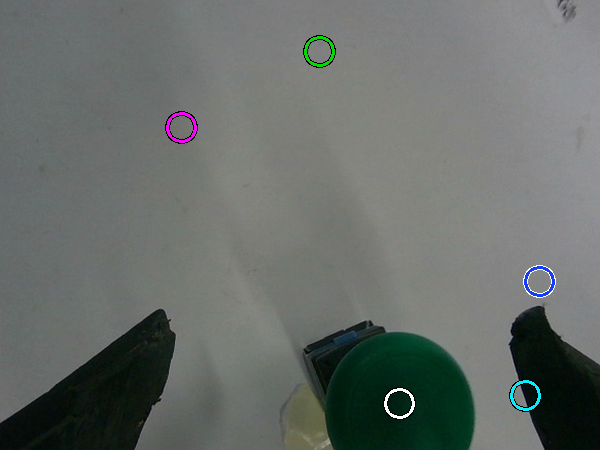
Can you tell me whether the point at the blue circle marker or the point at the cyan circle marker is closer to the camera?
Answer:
The point at the cyan circle marker
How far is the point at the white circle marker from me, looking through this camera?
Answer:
9.6 centimeters
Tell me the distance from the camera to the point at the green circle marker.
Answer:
21.4 centimeters
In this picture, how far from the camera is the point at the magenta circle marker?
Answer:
19.7 centimeters
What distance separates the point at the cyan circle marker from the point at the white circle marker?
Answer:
2.8 centimeters
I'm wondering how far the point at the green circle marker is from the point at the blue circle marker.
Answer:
15.6 centimeters
